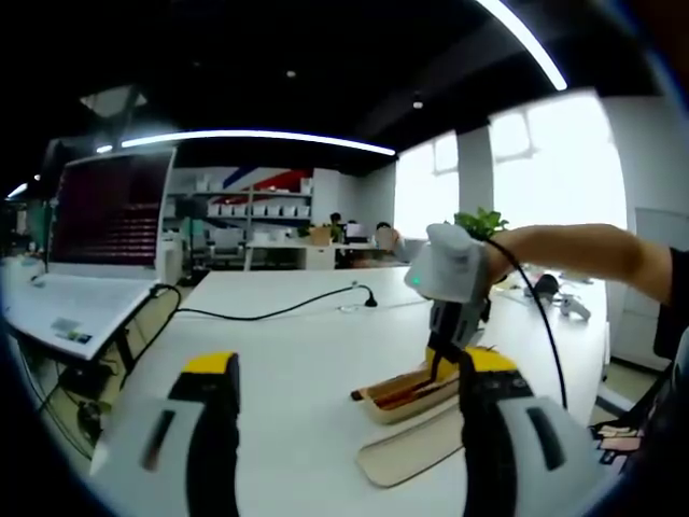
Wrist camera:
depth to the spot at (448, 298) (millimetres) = 197
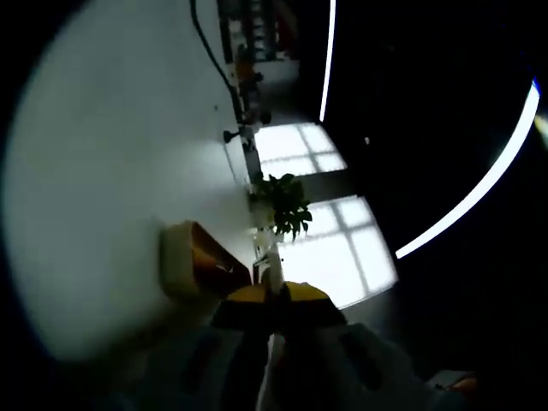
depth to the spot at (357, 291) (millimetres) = 2069
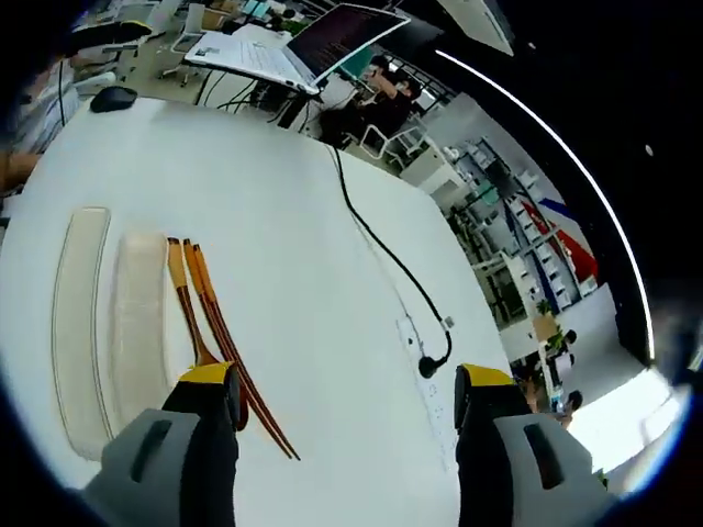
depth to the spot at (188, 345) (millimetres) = 152
